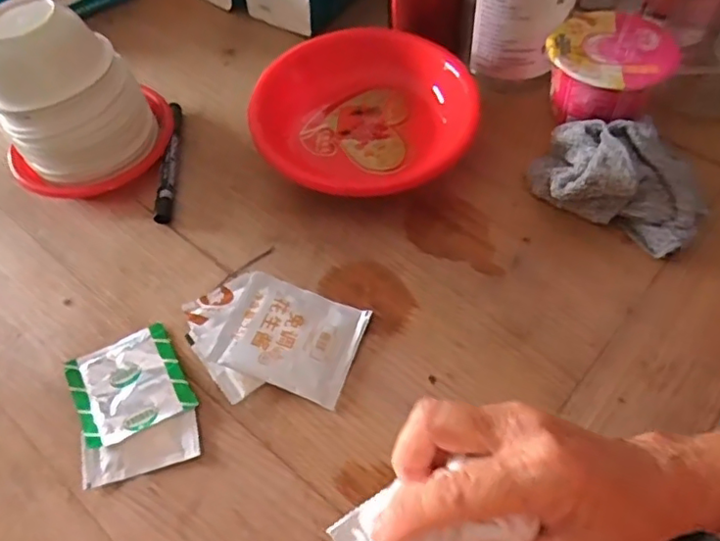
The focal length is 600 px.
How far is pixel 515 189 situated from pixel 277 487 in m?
0.299

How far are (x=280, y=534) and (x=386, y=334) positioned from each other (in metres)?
0.151

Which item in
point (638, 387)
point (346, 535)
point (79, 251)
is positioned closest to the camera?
point (346, 535)

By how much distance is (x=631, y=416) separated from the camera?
39.3 centimetres

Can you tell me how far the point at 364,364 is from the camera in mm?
426

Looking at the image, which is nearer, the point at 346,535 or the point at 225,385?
the point at 346,535

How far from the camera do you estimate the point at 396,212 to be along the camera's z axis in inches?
19.47

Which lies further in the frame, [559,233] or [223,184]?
[223,184]

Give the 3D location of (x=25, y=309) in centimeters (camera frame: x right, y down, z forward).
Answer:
(-26.3, 3.0, 47.1)

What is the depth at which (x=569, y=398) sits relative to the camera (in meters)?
0.404

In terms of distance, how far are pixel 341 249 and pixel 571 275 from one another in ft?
0.586

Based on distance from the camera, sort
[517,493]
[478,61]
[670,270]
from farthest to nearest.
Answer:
[478,61] > [670,270] > [517,493]

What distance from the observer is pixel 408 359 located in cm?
42.5

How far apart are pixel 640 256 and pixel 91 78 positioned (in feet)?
1.478

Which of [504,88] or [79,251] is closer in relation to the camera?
[79,251]

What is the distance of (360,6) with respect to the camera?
65.6cm

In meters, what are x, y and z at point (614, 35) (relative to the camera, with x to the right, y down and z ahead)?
(0.212, -0.196, 0.500)

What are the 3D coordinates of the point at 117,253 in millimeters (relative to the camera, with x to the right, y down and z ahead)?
(-201, -14, 496)

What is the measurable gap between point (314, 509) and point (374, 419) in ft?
0.223

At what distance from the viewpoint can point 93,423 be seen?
407 mm

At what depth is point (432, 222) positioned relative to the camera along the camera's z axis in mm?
490

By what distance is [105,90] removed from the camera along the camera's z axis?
487 mm

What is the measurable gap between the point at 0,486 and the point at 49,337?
0.357 ft
